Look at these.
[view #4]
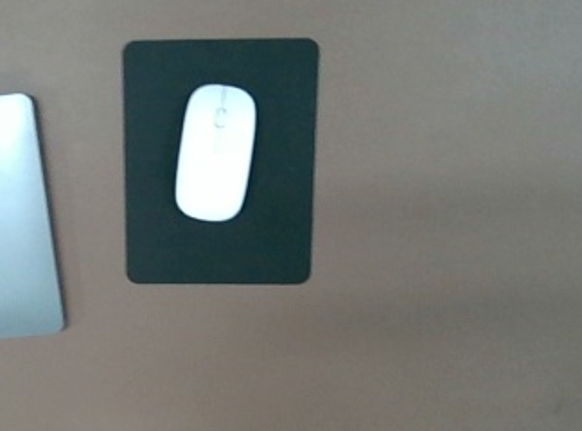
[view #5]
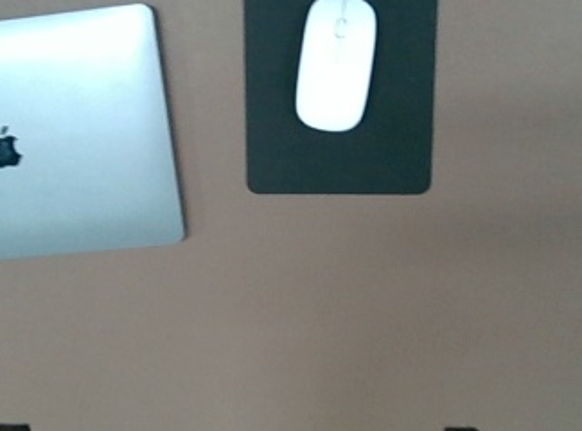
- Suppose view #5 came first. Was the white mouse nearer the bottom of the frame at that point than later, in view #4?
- No
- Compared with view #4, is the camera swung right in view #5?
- No
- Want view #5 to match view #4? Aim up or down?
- Up
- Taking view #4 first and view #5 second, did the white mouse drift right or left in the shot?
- Right
